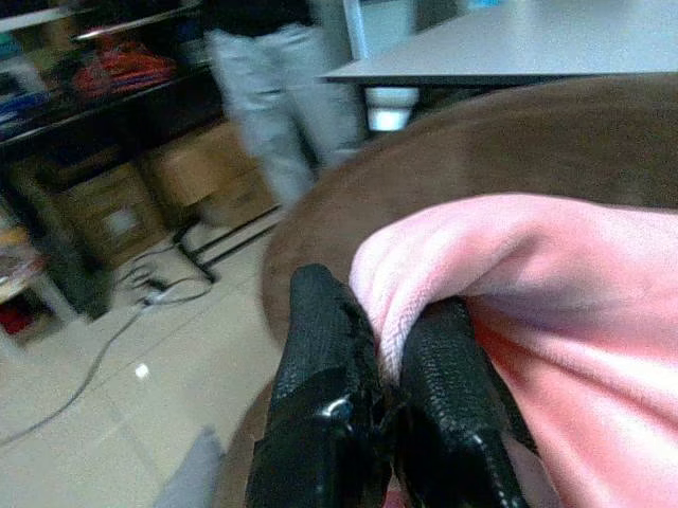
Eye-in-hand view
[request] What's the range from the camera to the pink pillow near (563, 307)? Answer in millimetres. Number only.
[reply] 86
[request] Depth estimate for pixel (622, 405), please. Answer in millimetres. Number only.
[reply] 82
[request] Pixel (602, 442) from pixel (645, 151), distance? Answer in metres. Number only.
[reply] 0.47
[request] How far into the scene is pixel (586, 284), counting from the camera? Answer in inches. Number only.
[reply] 3
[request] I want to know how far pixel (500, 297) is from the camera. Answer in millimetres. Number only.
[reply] 85
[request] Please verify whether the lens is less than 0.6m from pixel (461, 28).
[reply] no
